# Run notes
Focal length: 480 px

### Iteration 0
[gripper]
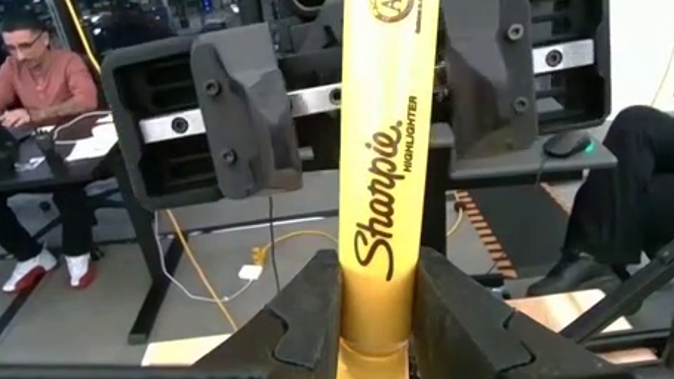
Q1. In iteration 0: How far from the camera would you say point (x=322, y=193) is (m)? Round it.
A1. 2.8

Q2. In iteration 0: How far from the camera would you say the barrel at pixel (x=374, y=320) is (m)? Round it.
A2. 0.1


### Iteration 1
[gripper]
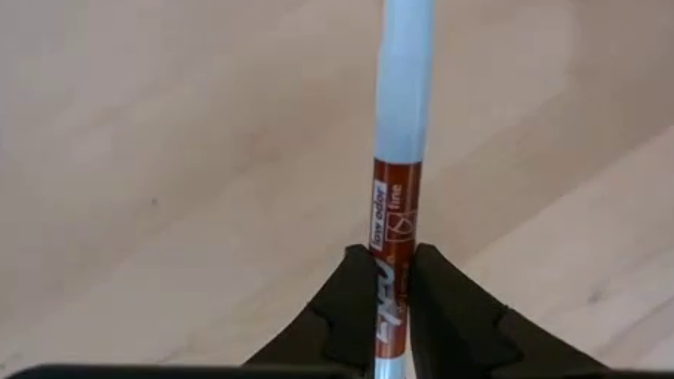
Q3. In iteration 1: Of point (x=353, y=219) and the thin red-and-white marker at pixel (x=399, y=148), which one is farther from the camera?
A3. point (x=353, y=219)

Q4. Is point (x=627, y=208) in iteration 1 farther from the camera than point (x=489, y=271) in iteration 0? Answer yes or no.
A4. no

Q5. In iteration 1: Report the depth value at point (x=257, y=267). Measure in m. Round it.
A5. 0.2

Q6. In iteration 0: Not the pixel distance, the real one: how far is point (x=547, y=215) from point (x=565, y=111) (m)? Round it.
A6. 2.2

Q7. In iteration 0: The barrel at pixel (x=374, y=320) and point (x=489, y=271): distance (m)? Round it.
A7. 2.0

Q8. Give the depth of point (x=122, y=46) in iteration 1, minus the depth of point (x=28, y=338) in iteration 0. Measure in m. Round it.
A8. -1.9

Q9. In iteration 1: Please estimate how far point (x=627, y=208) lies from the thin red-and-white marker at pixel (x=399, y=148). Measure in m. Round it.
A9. 0.2

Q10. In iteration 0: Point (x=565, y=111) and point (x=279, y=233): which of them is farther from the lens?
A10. point (x=279, y=233)

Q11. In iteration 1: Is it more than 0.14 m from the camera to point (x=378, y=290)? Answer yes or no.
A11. no

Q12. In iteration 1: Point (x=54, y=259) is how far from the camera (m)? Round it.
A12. 0.2

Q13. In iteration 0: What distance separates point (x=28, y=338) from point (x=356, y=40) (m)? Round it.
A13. 2.5

